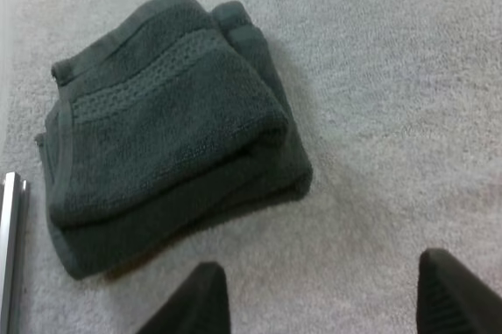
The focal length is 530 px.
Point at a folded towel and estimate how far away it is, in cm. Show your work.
Pixel: (166, 124)
Edges: (44, 168), (278, 77)
Size in pixels = √((278 − 44)² + (168 − 77)²) = 251 px
Actual size ≈ 16.1 cm
Distance = focal length × actual size ÷ size in pixels = 530 × 16.1 ÷ 251 = 34.0 cm
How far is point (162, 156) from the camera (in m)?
0.305
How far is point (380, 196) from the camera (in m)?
0.324
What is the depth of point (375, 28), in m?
0.388
